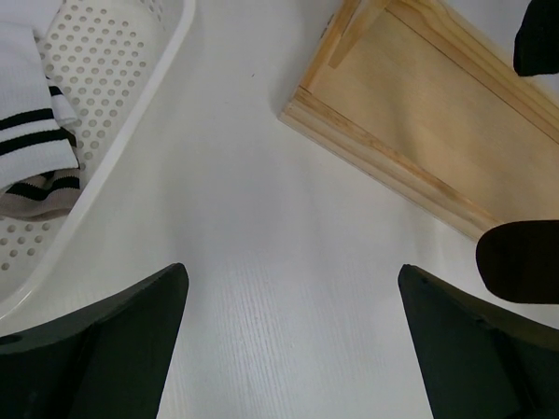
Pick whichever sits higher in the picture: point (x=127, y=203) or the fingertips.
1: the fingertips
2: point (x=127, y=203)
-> 2
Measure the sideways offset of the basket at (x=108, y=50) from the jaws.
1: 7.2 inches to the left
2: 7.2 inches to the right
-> 1
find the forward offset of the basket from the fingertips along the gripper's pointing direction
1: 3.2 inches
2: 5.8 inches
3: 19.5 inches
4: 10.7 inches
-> 4
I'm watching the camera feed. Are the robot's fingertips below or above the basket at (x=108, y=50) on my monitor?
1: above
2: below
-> 2
